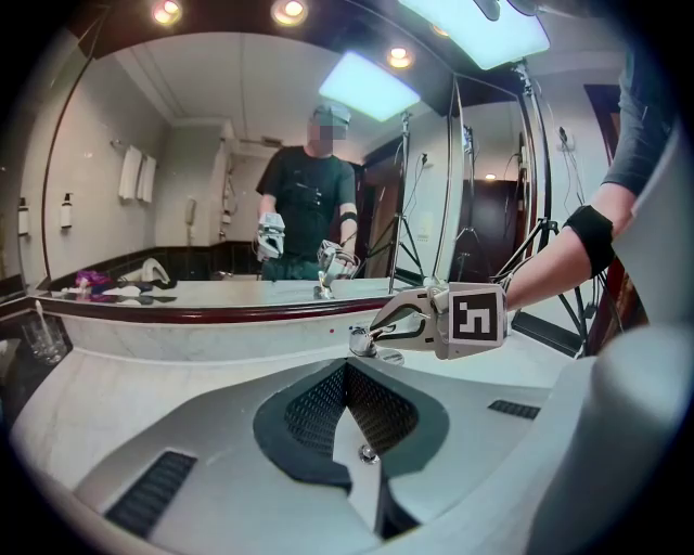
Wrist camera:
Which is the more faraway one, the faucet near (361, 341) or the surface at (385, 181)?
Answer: the surface at (385, 181)
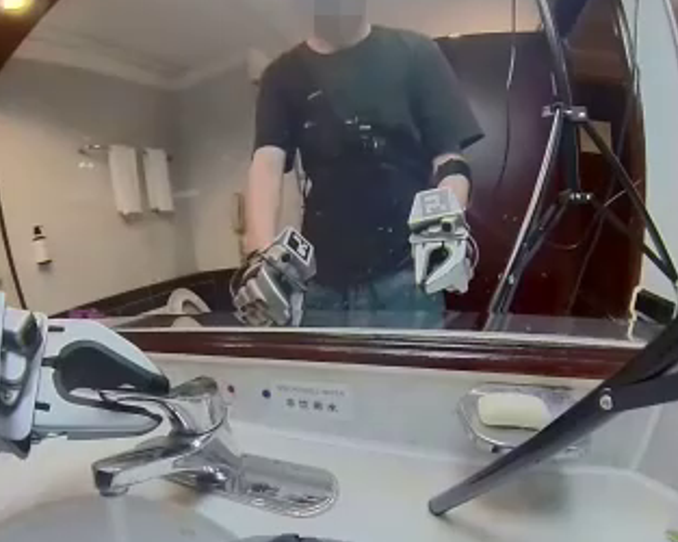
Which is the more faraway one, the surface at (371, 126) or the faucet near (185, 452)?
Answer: the surface at (371, 126)
